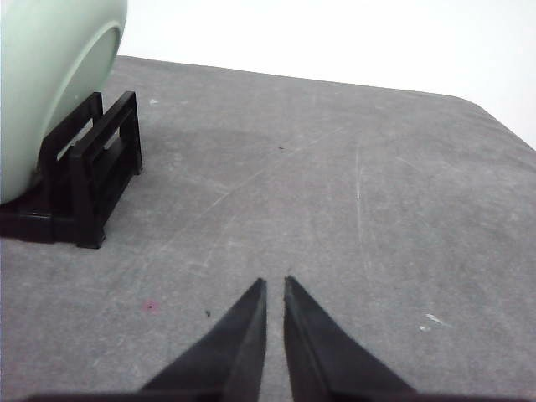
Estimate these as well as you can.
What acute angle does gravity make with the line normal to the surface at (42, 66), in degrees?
87
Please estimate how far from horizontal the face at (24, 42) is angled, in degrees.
77
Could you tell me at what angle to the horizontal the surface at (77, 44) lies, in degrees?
79
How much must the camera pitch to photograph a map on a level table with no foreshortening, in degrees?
55
